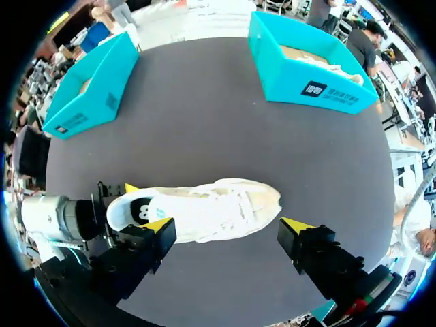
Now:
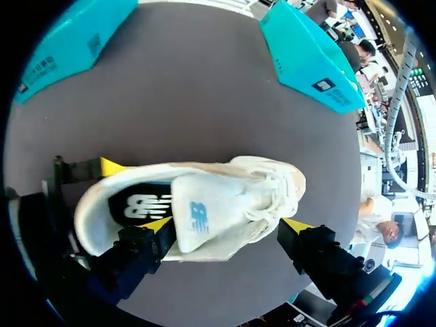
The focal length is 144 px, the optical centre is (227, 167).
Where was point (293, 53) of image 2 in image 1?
[270, 67]
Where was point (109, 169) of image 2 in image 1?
[129, 189]
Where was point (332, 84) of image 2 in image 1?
[322, 85]
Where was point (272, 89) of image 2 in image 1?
[259, 110]
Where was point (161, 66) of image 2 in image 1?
[162, 113]
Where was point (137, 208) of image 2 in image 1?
[146, 213]
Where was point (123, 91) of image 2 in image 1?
[139, 136]
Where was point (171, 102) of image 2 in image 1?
[170, 141]
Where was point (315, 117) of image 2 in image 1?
[317, 125]
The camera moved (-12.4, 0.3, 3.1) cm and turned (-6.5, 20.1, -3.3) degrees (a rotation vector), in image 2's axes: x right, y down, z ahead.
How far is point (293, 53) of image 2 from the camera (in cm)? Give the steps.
Match in image 1: (270, 67)
Lens distortion: too large to triangulate
Depth by eye ≈ 21.8 cm
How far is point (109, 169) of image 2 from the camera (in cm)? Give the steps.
Match in image 1: (129, 189)
Lens distortion: too large to triangulate
Depth by eye ≈ 11.0 cm
